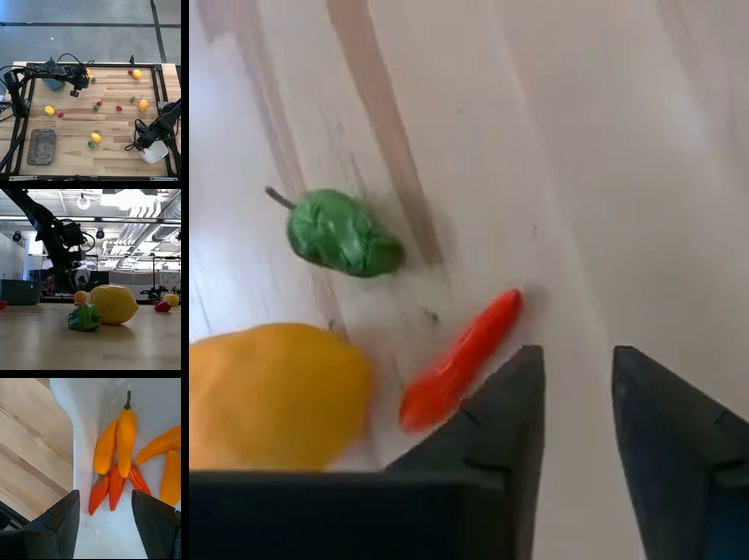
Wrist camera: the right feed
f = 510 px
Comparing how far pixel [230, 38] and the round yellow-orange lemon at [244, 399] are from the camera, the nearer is the round yellow-orange lemon at [244, 399].
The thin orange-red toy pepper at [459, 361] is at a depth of 15.8cm.
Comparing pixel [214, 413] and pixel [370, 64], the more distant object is pixel [370, 64].
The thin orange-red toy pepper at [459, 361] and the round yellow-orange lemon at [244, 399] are 5.8cm apart.
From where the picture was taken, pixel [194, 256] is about 21.4cm away.
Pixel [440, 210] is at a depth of 16.9cm.
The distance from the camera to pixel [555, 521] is 14.9cm.
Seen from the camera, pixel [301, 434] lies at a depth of 14.2cm.
